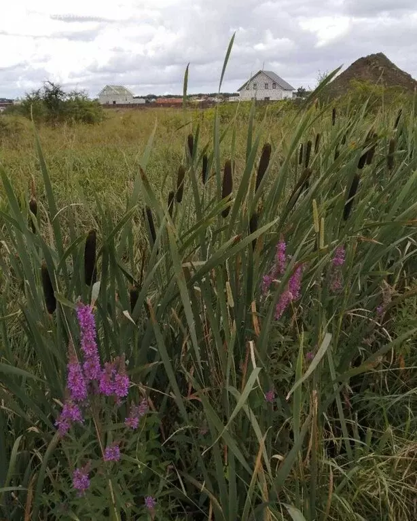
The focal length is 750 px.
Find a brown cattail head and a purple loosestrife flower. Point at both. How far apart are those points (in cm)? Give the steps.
Brown cattail head: at (227, 185), depth ≈ 249.0 cm
Purple loosestrife flower: at (88, 342), depth ≈ 205.8 cm
Difference in the image plane ≈ 61.5 cm
Depth difference = 249.0 − 205.8 = 43.2 cm
Straight-line distance = √(difference in the image plane² + depth difference²) = √(61.5² + 43.2²) = 75.2 cm
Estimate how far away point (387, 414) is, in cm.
287.8
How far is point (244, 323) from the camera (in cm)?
253.2
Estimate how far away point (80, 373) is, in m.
2.059
